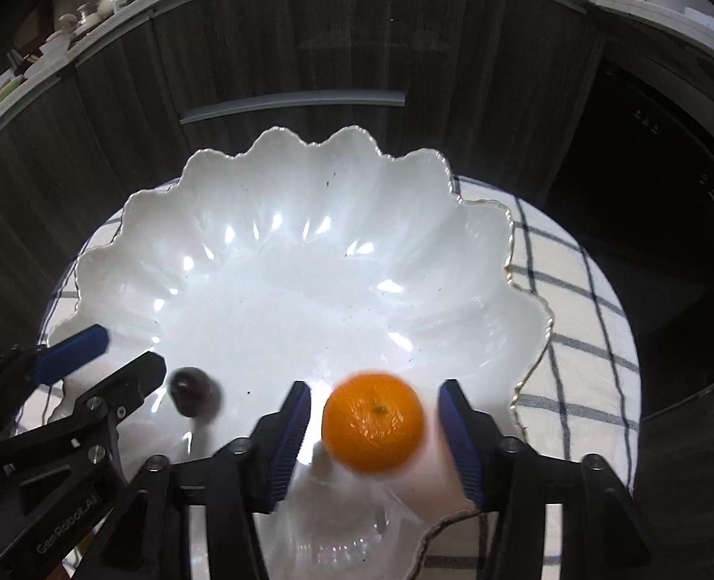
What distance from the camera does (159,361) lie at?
4.67 inches

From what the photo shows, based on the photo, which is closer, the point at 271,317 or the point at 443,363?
the point at 443,363

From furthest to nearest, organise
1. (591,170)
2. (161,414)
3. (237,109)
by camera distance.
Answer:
(237,109) → (591,170) → (161,414)

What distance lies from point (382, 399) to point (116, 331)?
7.64 inches

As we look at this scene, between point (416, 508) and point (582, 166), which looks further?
point (582, 166)

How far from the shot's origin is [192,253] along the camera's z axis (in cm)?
21.1

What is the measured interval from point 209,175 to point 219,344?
13.2 centimetres

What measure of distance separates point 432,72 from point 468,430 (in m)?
0.67

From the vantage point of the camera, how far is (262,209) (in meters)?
0.22

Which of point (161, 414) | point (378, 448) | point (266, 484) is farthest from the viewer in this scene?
point (161, 414)

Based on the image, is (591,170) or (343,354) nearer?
(343,354)

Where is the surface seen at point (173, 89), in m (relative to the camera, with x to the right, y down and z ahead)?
(-0.474, -0.517, 0.541)

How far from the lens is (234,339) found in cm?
18.1

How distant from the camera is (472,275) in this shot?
0.15 metres

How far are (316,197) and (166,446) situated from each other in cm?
20.3

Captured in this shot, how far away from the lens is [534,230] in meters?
0.24

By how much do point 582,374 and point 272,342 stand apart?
8.25 inches

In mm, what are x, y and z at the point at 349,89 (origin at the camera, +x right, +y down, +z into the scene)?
(-22, -445, 564)

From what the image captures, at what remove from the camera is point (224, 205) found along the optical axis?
0.22 meters

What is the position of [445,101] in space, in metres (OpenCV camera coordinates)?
(0.185, -0.420, 0.553)

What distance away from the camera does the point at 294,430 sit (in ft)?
0.30

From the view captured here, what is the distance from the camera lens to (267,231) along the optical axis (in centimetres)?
22.4

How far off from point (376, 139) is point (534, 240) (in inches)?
21.57
